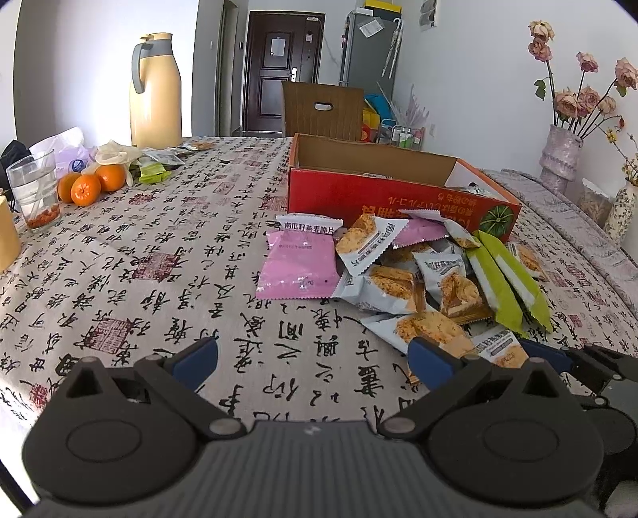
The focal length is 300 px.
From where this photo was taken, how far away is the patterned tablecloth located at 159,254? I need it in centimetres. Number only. 28.2
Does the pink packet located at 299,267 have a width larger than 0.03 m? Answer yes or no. yes
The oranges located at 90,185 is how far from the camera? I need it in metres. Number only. 0.352
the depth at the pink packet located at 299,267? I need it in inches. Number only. 10.0
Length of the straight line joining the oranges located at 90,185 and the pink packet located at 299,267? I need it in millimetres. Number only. 367
